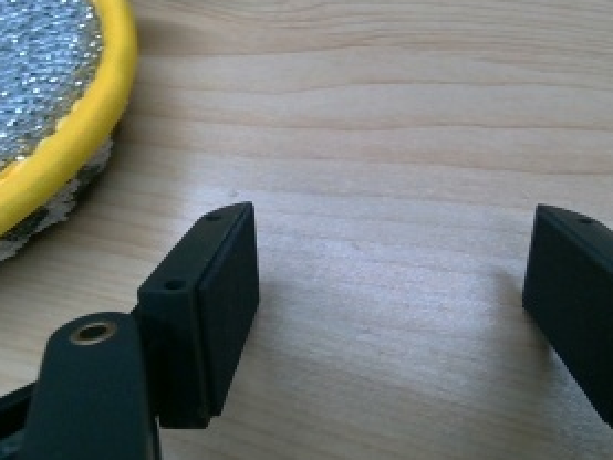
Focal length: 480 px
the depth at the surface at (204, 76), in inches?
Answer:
5.7
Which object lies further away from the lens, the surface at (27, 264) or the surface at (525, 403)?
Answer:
surface at (27, 264)
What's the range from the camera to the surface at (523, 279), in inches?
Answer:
4.2
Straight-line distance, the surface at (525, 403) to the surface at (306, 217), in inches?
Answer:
2.5
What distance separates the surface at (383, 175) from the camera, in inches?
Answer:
4.9
